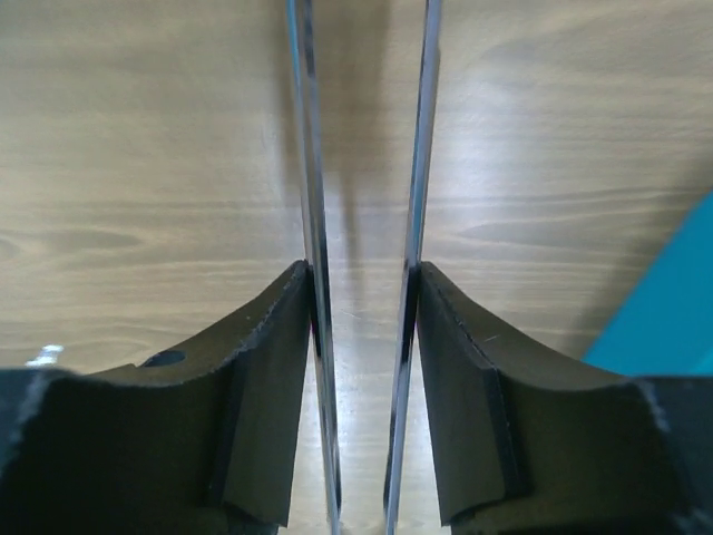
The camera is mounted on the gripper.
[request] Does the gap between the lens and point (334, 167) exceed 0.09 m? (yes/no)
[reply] yes
